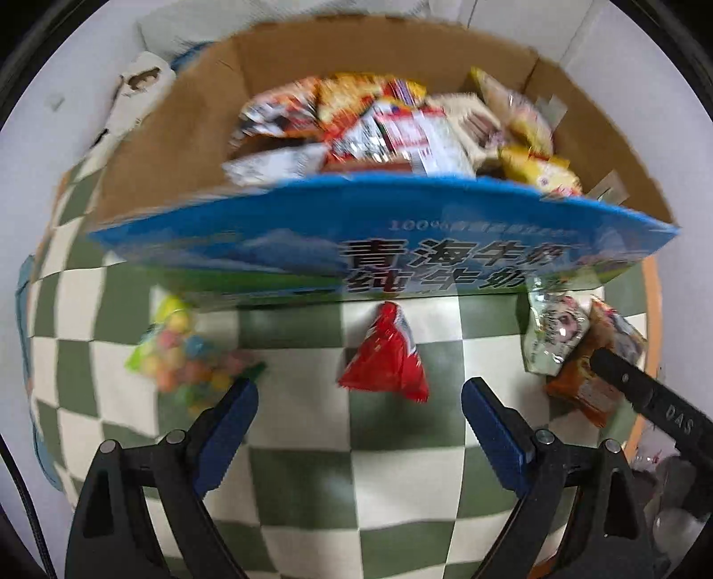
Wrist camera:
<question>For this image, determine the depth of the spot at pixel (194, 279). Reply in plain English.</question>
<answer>Along the camera's viewing axis, the spot at pixel (194, 279) is 12.6 cm out.</answer>
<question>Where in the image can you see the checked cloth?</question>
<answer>(401, 481)</answer>
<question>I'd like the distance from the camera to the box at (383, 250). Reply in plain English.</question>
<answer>In camera coordinates, the box at (383, 250) has a depth of 10.5 cm.</answer>
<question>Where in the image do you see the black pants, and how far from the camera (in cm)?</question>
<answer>I can't find the black pants in this picture.</answer>
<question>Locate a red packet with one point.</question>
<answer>(386, 356)</answer>
